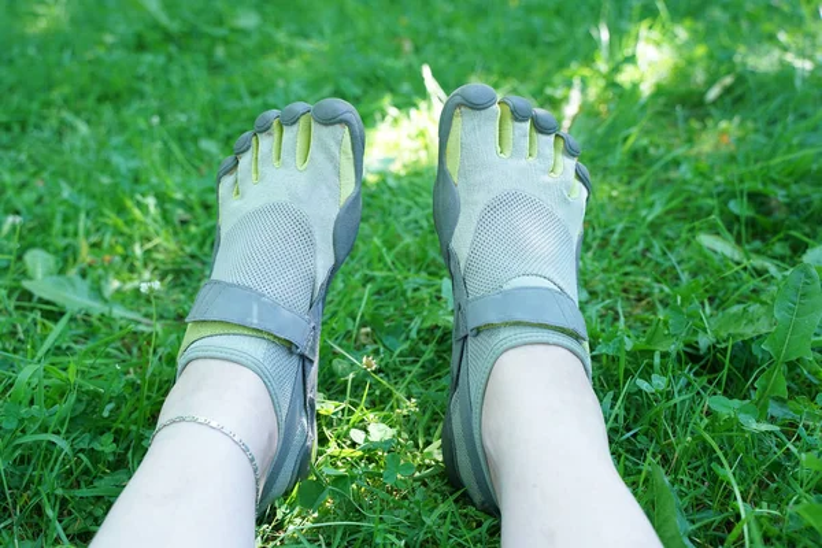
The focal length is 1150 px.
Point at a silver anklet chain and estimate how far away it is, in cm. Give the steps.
Position in the image: (223, 432)
Endpoints: (174, 417), (259, 467)
Size in the image = √((259 − 174)² + (467 − 417)²) = 99 px
Actual size ≈ 5.9 cm
Distance = focal length × actual size / size in the image = 1150 × 5.9 / 99 = 68.5 cm
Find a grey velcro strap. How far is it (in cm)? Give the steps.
Position in the image: (254, 314)
Endpoints: (197, 293), (315, 336)
Size in the image = √((315 − 197)² + (336 − 293)²) = 126 px
Actual size ≈ 8.3 cm
Distance = focal length × actual size / size in the image = 1150 × 8.3 / 126 = 75.8 cm
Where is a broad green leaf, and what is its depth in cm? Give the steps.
Position in the image: (77, 296)
Endpoints: (26, 280), (150, 321)
Size in the image = √((150 − 26)² + (321 − 280)²) = 131 px
Actual size ≈ 10.1 cm
Distance = focal length × actual size / size in the image = 1150 × 10.1 / 131 = 88.7 cm
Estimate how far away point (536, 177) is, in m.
0.863
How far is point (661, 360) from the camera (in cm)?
80.1
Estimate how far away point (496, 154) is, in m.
0.864
